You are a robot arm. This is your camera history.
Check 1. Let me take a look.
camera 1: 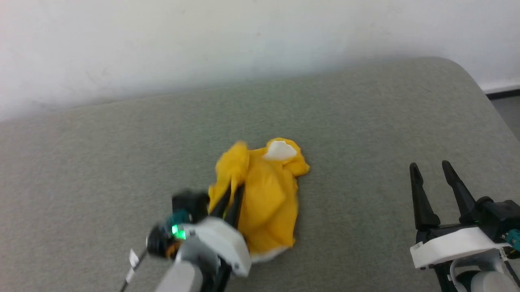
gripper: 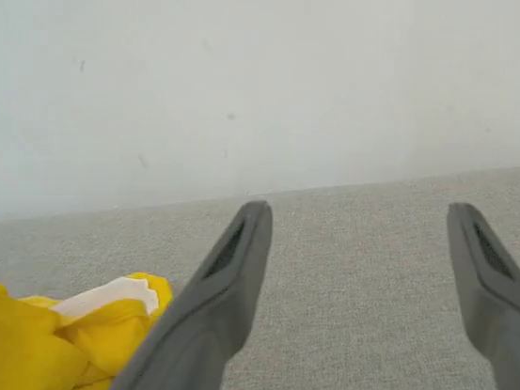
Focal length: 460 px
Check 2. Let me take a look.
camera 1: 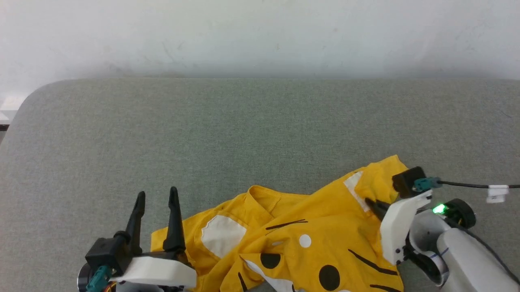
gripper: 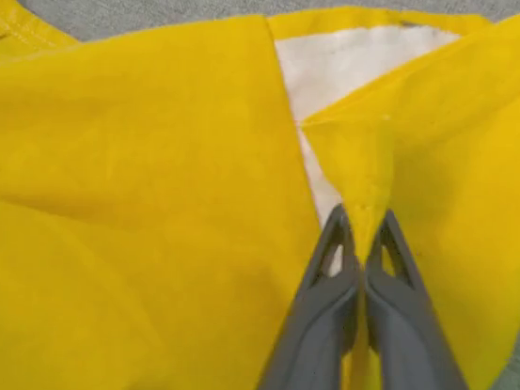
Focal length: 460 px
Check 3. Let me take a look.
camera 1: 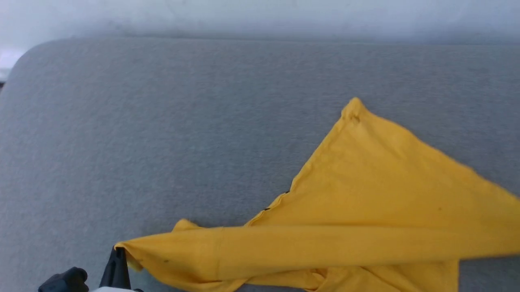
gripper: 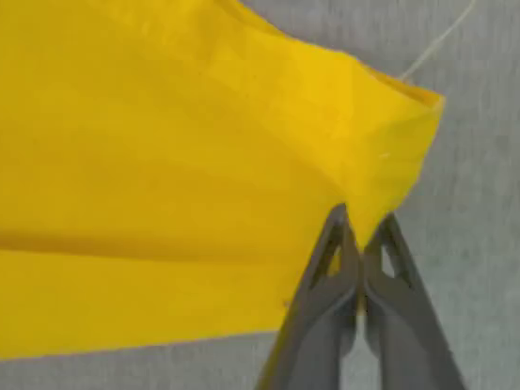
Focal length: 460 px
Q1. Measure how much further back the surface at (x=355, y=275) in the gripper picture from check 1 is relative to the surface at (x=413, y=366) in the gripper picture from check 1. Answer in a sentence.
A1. Relative to the camera, the surface at (x=355, y=275) in the gripper picture from check 1 is deeper than the surface at (x=413, y=366) in the gripper picture from check 1 by 2.9in.

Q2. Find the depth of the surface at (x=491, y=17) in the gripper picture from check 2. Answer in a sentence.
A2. Measured from the camera, the surface at (x=491, y=17) in the gripper picture from check 2 is 5.2in away.

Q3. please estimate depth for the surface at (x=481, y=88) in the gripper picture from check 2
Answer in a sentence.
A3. Along the camera's viewing axis, the surface at (x=481, y=88) in the gripper picture from check 2 is 4.0in out.

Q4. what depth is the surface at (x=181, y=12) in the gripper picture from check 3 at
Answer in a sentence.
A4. The distance from the camera to the surface at (x=181, y=12) in the gripper picture from check 3 is 5.0in.

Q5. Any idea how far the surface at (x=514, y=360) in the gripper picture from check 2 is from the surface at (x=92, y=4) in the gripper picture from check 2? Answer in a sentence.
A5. The distance from the surface at (x=514, y=360) in the gripper picture from check 2 to the surface at (x=92, y=4) in the gripper picture from check 2 is 6.6in.

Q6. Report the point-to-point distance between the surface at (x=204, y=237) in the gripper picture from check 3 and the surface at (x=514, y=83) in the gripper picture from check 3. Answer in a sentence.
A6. distance from the surface at (x=204, y=237) in the gripper picture from check 3 to the surface at (x=514, y=83) in the gripper picture from check 3 is roughly 4.0in

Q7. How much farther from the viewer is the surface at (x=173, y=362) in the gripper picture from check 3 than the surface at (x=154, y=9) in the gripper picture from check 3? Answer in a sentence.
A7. Along the viewing axis, the surface at (x=173, y=362) in the gripper picture from check 3 lies beyond the surface at (x=154, y=9) in the gripper picture from check 3 by 0.8in.

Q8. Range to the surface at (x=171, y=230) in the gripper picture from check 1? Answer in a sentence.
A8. The distance from the camera to the surface at (x=171, y=230) in the gripper picture from check 1 comes out to 17.8in.

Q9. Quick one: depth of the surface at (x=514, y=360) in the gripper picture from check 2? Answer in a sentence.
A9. The surface at (x=514, y=360) in the gripper picture from check 2 lies at roughly 4.2in from the camera.

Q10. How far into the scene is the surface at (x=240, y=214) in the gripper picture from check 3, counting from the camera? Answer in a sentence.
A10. In camera coordinates, the surface at (x=240, y=214) in the gripper picture from check 3 has a depth of 5.4in.

